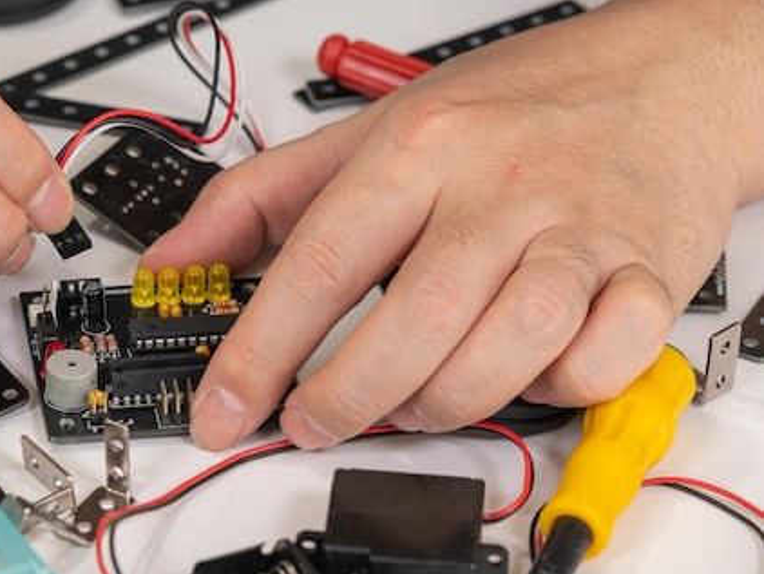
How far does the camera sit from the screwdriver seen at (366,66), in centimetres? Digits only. 74.3
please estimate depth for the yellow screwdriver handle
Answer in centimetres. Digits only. 58.4
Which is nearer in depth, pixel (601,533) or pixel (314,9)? pixel (601,533)
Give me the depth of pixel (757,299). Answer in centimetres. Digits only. 66.6
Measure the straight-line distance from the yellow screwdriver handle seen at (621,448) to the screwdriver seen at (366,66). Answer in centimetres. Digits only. 20.2
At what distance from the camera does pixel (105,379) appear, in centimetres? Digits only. 62.1
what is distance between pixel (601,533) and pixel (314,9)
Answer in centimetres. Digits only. 28.2
